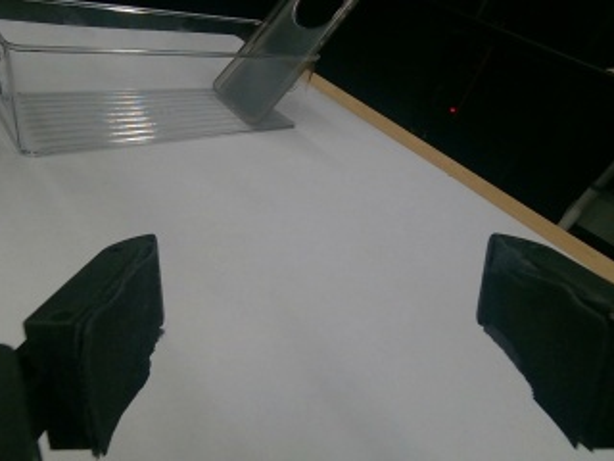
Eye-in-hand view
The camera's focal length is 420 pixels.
Q: Point to the tray, then give the depth in cm.
A: (x=135, y=106), 32.4 centimeters
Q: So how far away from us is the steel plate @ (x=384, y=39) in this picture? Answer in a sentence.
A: I don't see the steel plate anywhere in the frame.
